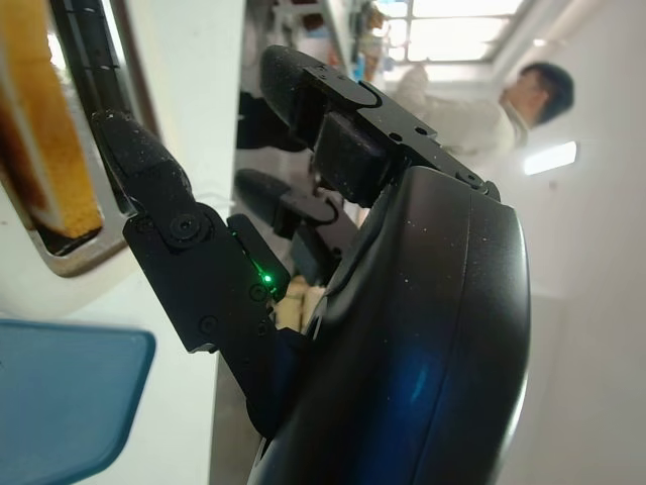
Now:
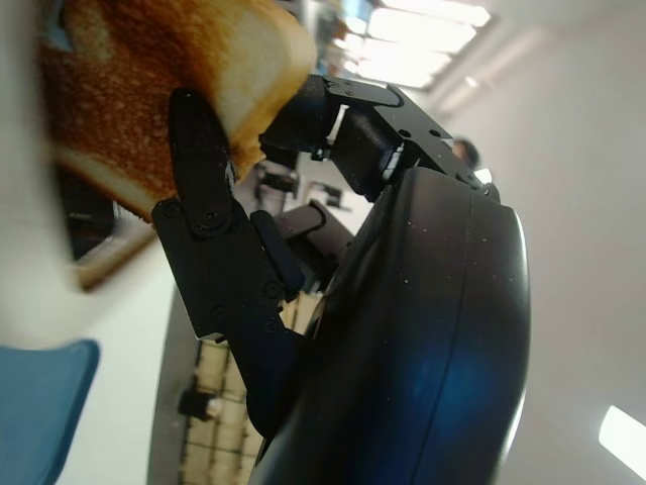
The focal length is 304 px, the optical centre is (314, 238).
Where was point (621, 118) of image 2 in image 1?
out of view
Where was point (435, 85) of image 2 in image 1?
[497, 53]
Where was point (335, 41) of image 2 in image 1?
[371, 31]
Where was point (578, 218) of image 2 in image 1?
out of view
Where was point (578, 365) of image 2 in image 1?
out of view
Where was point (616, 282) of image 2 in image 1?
out of view
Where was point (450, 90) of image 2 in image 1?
[514, 56]
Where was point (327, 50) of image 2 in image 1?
[361, 41]
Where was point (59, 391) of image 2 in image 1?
[122, 373]
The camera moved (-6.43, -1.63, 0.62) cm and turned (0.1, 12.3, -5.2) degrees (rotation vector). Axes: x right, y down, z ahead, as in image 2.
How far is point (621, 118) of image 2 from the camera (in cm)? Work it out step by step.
Same point in image 1: out of view, so can't triangulate
Depth ≈ 234.2 cm
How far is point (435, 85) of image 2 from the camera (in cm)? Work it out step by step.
Same point in image 1: (497, 53)
Lens distortion: small
Without the rotation = (497, 53) rotated by (-0.1, -12.3, 5.2) degrees = (431, 85)
Shift in x = 431 − 435 = -4 px, too small to triangulate
Depth ≈ 442.0 cm
